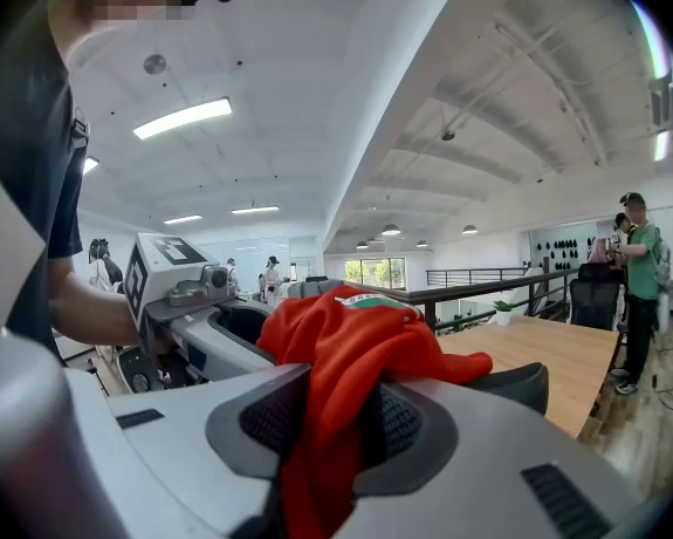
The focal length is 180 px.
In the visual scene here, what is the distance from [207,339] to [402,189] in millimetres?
5831

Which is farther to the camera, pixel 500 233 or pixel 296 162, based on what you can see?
pixel 500 233

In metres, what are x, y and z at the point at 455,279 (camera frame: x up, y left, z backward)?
(-0.354, -4.787, -6.299)

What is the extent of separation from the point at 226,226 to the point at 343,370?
6.67 m

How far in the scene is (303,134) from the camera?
302.8 cm

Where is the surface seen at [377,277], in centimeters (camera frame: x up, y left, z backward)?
(-28.8, -157.9, -670.4)

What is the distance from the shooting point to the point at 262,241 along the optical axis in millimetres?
5654

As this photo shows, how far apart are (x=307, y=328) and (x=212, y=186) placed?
6112 millimetres

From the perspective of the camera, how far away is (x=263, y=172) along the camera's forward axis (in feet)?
13.86

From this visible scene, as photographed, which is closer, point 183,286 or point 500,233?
point 183,286

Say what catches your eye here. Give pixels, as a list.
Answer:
- red fabric [351,342]

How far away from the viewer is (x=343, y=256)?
6561mm

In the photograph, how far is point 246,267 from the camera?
551.3 cm

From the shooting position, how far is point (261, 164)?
383.7 centimetres

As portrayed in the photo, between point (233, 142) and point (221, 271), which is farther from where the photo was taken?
point (233, 142)

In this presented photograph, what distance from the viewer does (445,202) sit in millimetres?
5685

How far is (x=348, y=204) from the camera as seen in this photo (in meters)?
2.71

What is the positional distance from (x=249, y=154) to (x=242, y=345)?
460.4 centimetres
